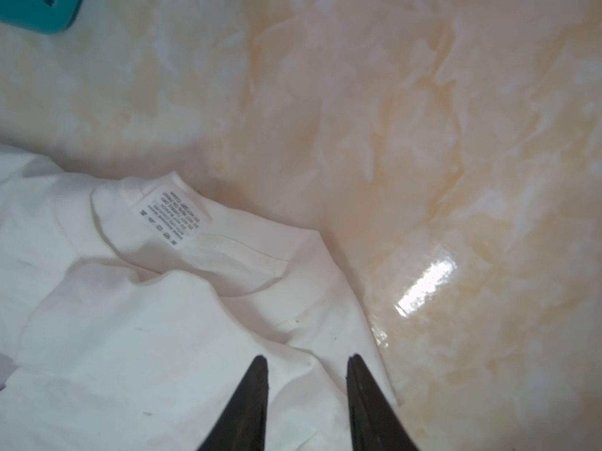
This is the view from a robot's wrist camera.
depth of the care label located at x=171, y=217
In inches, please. approx. 5.2 in
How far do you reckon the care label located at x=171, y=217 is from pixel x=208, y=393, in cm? approx. 9.8 cm
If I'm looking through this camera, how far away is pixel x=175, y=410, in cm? approx. 15.4 cm
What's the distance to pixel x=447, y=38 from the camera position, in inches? approx. 4.9 in
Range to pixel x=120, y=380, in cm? approx. 15.0 cm
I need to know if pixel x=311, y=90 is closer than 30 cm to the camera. yes
